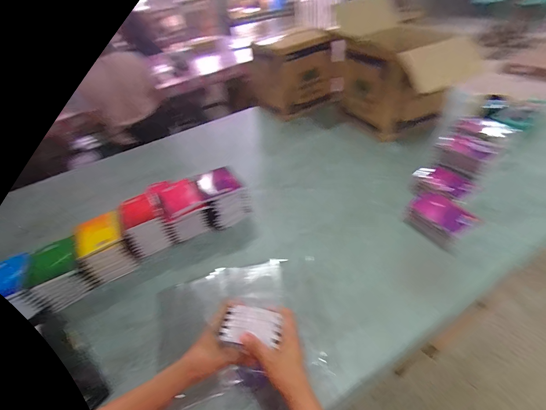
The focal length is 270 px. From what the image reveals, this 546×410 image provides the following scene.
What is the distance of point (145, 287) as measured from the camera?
2.275ft

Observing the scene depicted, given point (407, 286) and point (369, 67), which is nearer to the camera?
point (407, 286)

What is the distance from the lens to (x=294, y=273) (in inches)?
25.64

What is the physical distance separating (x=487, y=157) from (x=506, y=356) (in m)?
0.933

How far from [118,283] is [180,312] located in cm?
22.5

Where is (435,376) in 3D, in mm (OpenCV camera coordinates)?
(674, 709, 1124)

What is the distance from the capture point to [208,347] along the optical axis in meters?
0.420

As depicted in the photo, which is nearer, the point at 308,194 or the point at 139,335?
the point at 139,335

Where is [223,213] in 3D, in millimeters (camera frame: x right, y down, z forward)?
(-141, 24, 772)

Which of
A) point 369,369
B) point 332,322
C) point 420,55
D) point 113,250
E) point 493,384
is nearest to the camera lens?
point 369,369

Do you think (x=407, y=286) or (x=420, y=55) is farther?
(x=420, y=55)

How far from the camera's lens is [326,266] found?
0.659m

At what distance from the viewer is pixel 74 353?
53.1 centimetres

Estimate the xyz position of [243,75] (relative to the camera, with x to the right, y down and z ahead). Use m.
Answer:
(-0.215, -0.948, 1.996)

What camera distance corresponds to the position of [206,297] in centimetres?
64.1

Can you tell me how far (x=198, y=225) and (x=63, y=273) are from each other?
0.328 meters

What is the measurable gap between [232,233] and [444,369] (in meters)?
1.089

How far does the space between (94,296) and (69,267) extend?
9.7 centimetres

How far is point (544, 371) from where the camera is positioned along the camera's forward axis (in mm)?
1039

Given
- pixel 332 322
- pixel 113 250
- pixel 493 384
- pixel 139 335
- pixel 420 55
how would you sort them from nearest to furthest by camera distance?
pixel 332 322 → pixel 139 335 → pixel 113 250 → pixel 420 55 → pixel 493 384

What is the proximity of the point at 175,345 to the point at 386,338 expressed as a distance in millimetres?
424

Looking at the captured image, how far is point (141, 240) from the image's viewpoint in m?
0.730

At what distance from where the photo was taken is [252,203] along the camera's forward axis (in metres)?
0.799
